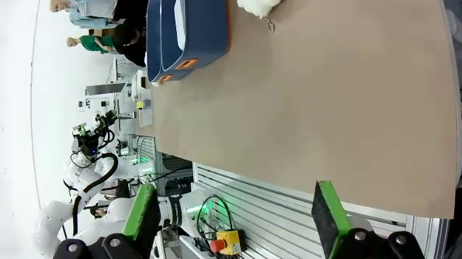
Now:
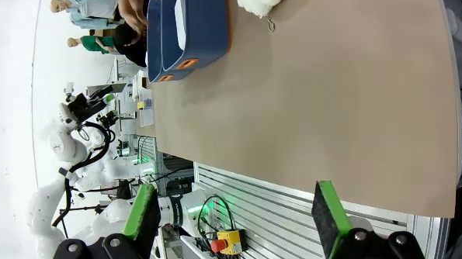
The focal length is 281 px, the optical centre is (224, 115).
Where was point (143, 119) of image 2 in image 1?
[142, 119]
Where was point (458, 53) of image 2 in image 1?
[457, 53]
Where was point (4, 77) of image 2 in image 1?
[3, 77]
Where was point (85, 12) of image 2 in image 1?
[85, 11]
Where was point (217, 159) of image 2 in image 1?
[216, 159]
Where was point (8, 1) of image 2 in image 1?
[8, 0]
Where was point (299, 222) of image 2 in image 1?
[298, 222]
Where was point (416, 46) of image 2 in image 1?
[416, 48]
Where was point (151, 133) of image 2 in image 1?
[150, 133]
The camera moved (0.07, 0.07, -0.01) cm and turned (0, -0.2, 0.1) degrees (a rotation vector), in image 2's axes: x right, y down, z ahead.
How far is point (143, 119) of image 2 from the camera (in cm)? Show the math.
Match in image 1: (142, 119)
Lens distortion: small
With the camera's turn undone = (142, 119) rotated by (0, 0.2, -0.1) degrees = (143, 119)
Parallax in x = 143 - 143 = 0 px, too small to triangulate
Estimated depth: about 220.8 cm
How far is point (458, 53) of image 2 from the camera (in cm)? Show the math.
Match in image 1: (457, 53)
Lens distortion: too large to triangulate
Estimated depth: about 85.6 cm
